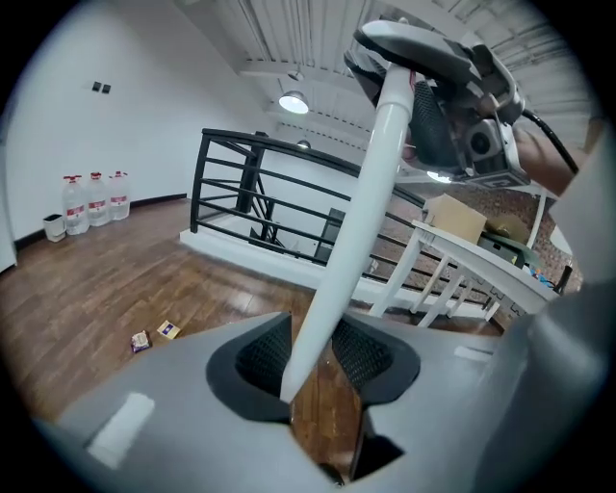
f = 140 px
Please estimate how far the spot at pixel (195, 227) lies from the spot at pixel (298, 128). In cm, please. -> It's about 591 cm.
The spot at pixel (325, 251) closer than 480 cm to the lens? -> nope
From the camera, how far is the spot at pixel (261, 244), in cm? -> The spot at pixel (261, 244) sits about 114 cm away.
Compute the norm of the vector from the spot at pixel (305, 106) to the spot at pixel (343, 179). In cm, please. -> Roughly 402 cm in a straight line.
Order the spot at pixel (305, 106) and the spot at pixel (298, 128) by distance to the camera: which is closest? -> The closer one is the spot at pixel (305, 106).
How far does the camera sit from the spot at pixel (363, 288), in cm? -> Approximately 121 cm.
closest to cam between the spot at pixel (343, 179) and the spot at pixel (195, 227)? -> The spot at pixel (195, 227) is closer.
I need the actual distance from the spot at pixel (325, 251) to the spot at pixel (261, 244), not the on-screen one. In cm, please. -> About 595 cm.
